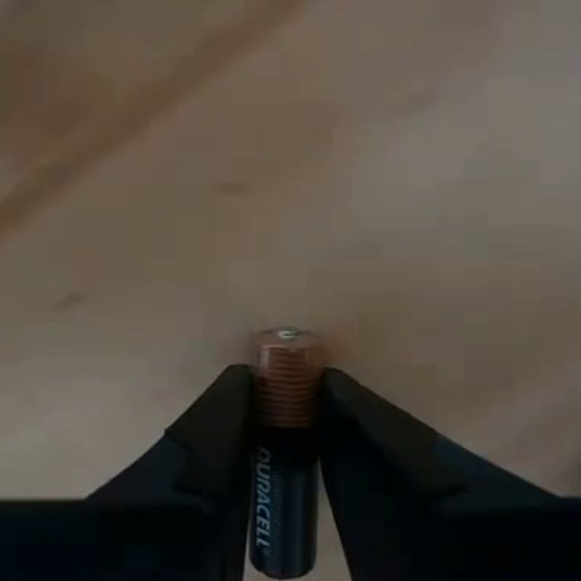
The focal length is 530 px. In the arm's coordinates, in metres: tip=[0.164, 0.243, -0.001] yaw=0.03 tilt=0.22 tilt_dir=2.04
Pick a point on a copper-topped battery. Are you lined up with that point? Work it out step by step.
Copper-topped battery: pixel (288, 370)
Going straight down, the gripper lands at: (281, 388)
Error right in the image ~ 0.001 m
Error up in the image ~ 0.007 m
Image right, in the arm's axes = (cos(yaw), sin(yaw)) = (cos(0.03), sin(0.03)) = (1.000, 0.030)
Image up, in the arm's axes = (-sin(yaw), cos(yaw)) = (-0.030, 1.000)
Move = error right * image right + error up * image up = 0.001 * (1.000, 0.030) + 0.007 * (-0.030, 1.000) = (0.001, 0.007) m
New position = tip + move = (0.164, 0.243) + (0.001, 0.007) = (0.165, 0.250) m
Length of the move = sqrt(0.001**2 + 0.007**2) = 0.007 m
Lined up (within 0.02 m)? 0.007 < 0.02, so yes
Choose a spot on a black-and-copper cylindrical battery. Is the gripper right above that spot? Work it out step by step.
Black-and-copper cylindrical battery: pixel (284, 489)
Going straight down, the gripper lands at: (281, 388)
Error right in the image ~ 0.001 m
Error up in the image ~ -0.015 m
Image right, in the arm's axes = (cos(yaw), sin(yaw)) = (cos(0.03), sin(0.03)) = (1.000, 0.030)
Image up, in the arm's axes = (-sin(yaw), cos(yaw)) = (-0.030, 1.000)
Move = error right * image right + error up * image up = 0.001 * (1.000, 0.030) + (-0.015) * (-0.030, 1.000) = (0.001, -0.015) m
New position = tip + move = (0.164, 0.243) + (0.001, -0.015) = (0.165, 0.228) m
Length of the move = sqrt(0.001**2 + (-0.015)**2) = 0.015 m
Lined up (within 0.02 m)? 0.015 < 0.02, so yes
